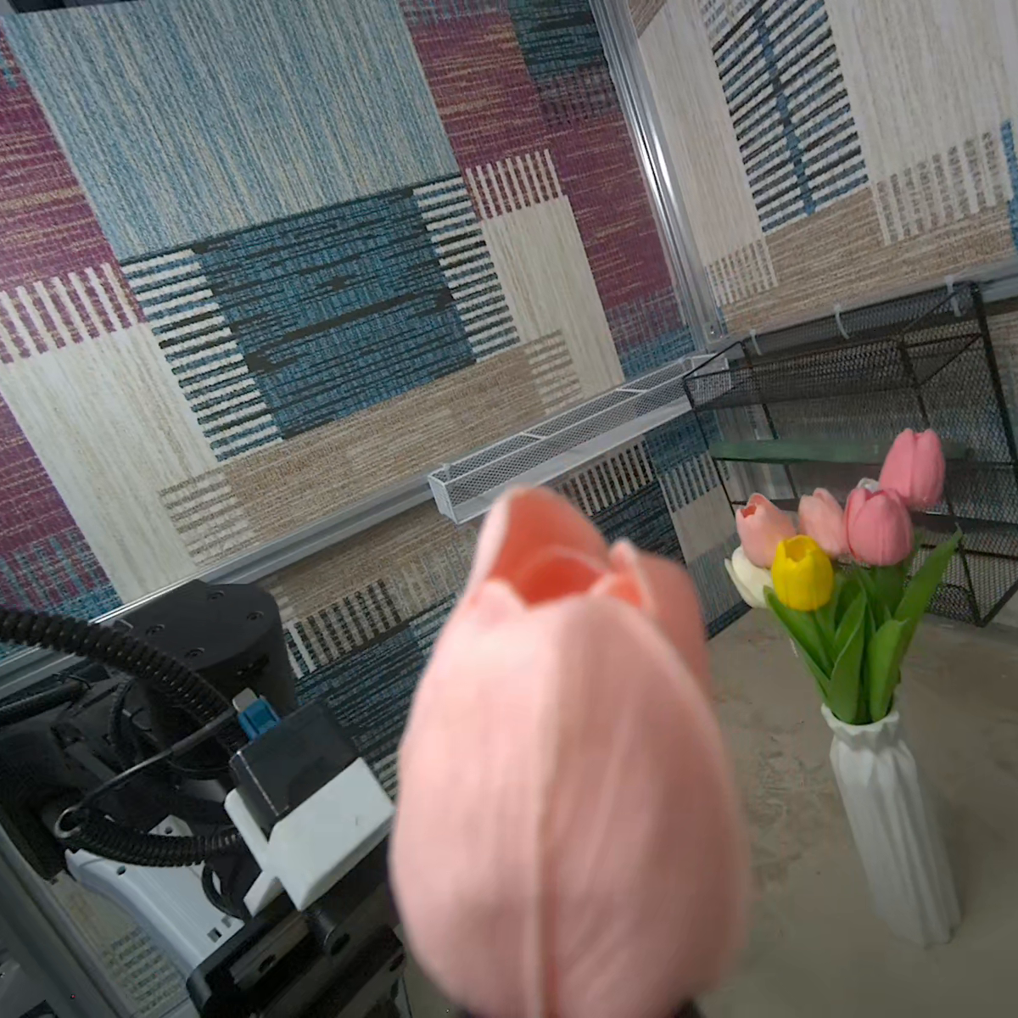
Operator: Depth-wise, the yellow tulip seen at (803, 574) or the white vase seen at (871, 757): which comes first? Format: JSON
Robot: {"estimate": "yellow tulip"}
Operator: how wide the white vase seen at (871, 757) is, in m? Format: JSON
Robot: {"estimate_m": 0.057}
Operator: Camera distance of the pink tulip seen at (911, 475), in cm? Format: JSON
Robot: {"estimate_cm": 34.7}
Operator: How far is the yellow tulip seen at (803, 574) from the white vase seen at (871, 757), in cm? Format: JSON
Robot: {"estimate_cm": 15.7}
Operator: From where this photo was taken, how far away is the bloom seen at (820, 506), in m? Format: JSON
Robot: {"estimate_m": 0.370}
